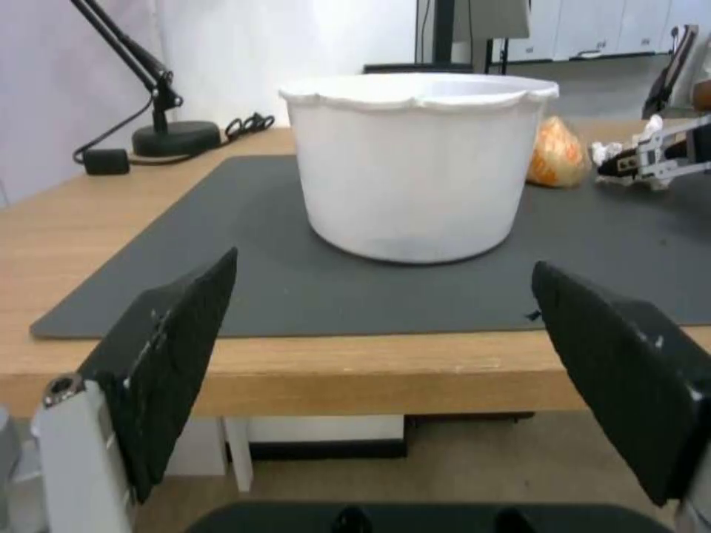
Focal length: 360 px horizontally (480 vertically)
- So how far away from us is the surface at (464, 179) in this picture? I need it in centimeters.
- around 23.0 cm
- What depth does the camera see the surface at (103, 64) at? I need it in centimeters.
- around 72.6 cm
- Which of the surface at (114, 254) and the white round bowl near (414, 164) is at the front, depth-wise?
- the white round bowl near (414, 164)
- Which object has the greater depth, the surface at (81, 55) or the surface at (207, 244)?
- the surface at (81, 55)
